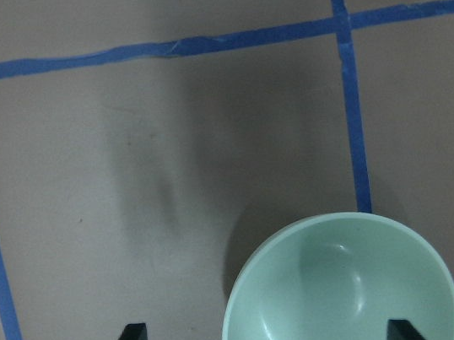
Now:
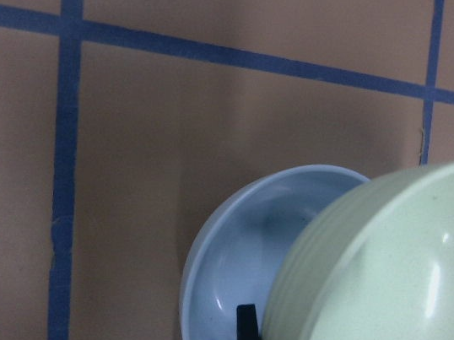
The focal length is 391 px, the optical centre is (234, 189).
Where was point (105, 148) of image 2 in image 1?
out of view
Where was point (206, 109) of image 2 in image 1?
out of view
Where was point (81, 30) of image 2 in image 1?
out of view
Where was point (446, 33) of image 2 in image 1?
out of view
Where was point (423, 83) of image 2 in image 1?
out of view
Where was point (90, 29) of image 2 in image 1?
out of view
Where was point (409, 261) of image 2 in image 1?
out of view
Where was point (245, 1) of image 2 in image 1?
out of view
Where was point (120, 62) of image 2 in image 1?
out of view
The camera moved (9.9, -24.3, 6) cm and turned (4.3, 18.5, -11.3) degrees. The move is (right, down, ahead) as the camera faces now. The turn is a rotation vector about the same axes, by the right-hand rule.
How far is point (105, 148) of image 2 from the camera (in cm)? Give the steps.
Match in image 1: out of view, so can't triangulate
Estimated depth ≈ 19.9 cm
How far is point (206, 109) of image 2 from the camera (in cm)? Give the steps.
Match in image 1: out of view, so can't triangulate
Estimated depth ≈ 21.8 cm
